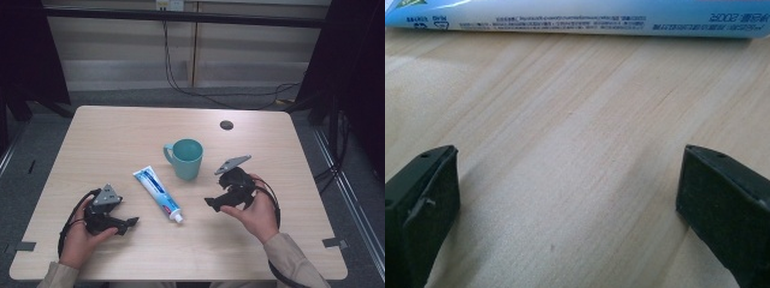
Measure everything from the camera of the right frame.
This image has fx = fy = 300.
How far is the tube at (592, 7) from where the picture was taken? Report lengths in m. It's 0.129 meters away.
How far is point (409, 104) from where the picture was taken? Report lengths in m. It's 0.115 meters away.
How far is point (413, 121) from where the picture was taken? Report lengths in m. It's 0.111 meters away.
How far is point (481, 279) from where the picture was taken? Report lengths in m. It's 0.088 meters away.
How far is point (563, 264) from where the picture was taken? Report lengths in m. It's 0.093 meters away.
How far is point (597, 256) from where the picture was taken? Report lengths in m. It's 0.096 meters away.
